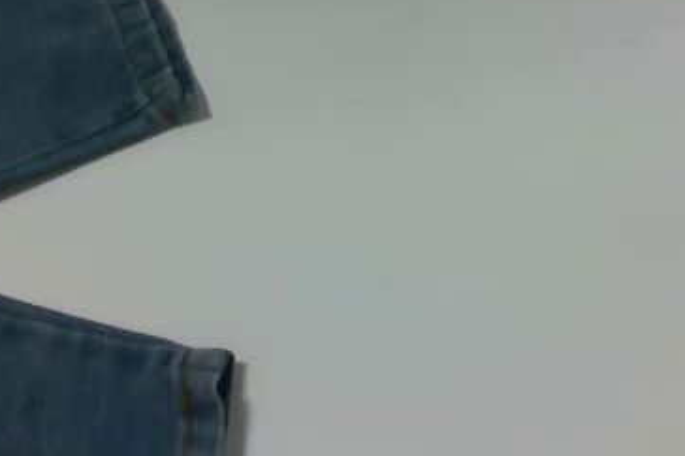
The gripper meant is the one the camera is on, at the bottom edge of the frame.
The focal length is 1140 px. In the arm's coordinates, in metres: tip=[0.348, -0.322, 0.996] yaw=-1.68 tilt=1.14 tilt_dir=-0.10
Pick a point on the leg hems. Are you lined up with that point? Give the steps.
Leg hems: pixel (153, 40)
Where the gripper would land if lowered straight down: below the image
Error right in the image: about -0.080 m
Error up in the image: about 0.349 m
Image right, in the arm's axes = (cos(yaw), sin(yaw)) = (cos(-1.68), sin(-1.68)) = (-0.109, -0.994)
Image up, in the arm's axes = (-sin(yaw), cos(yaw)) = (0.994, -0.109)
Move = error right * image right + error up * image up = -0.080 * (-0.109, -0.994) + 0.349 * (0.994, -0.109) = (0.356, 0.041) m
Target = tip + move = (0.348, -0.322) + (0.356, 0.041) = (0.704, -0.281) m
Distance to move = sqrt(0.356^2 + 0.041^2) = 0.358 m
Lined up (within 0.02 m)? 0.358 >= 0.02, so no
